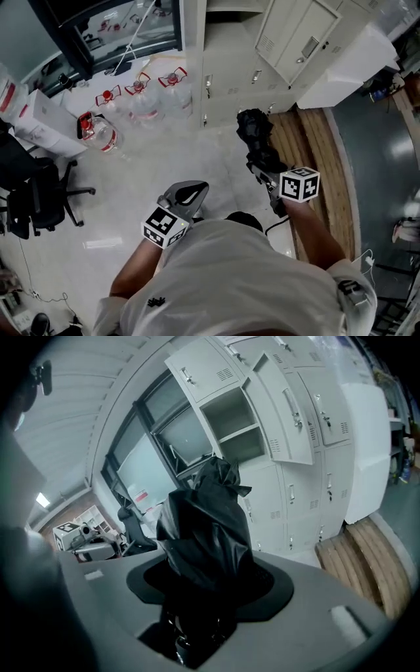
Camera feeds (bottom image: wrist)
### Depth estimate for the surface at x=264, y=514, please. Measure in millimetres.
Estimated at 630 mm.

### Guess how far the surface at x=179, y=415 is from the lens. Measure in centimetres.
Looks like 114.8 cm.

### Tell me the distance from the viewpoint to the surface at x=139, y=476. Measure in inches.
Roughly 73.8 in.

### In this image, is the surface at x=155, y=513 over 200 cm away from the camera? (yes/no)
no

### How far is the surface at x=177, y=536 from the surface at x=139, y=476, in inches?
My estimate is 95.5 in.

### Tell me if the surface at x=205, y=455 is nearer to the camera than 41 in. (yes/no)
no

